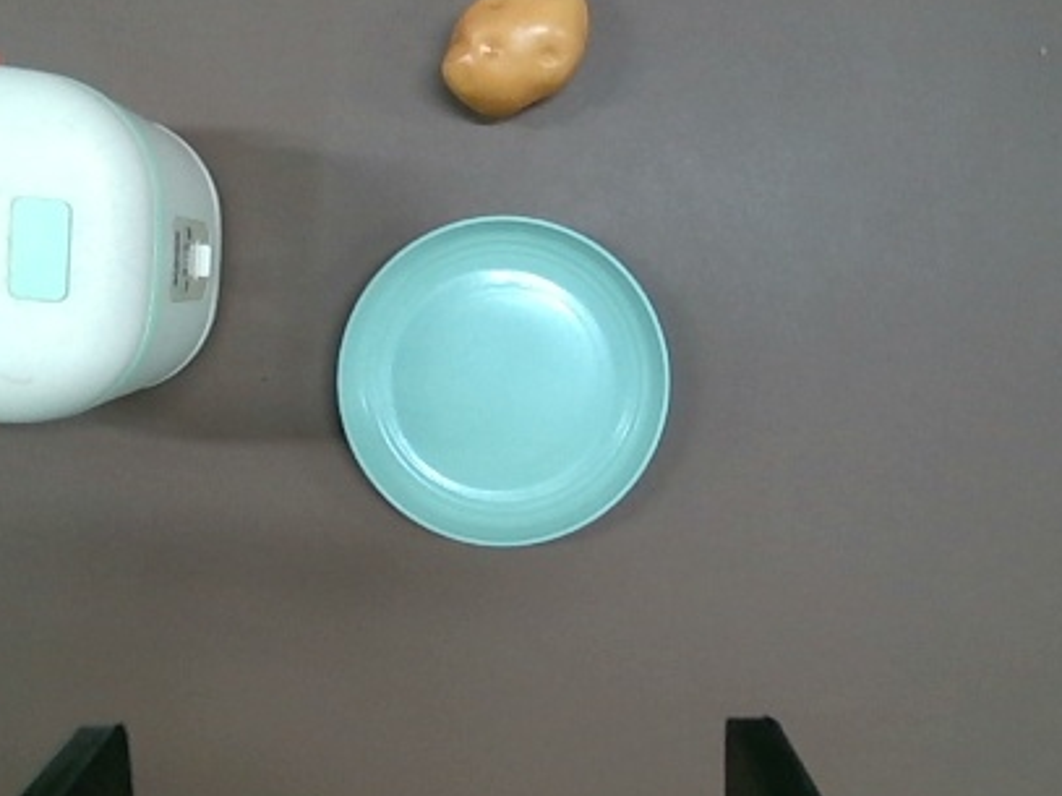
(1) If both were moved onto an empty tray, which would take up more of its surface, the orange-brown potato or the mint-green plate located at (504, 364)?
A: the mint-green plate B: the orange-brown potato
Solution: A
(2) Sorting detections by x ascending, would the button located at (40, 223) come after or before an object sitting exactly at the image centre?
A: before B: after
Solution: A
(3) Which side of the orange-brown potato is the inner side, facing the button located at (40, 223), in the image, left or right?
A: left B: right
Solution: A
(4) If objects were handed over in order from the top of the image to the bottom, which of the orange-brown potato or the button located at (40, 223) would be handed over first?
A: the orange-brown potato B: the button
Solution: A
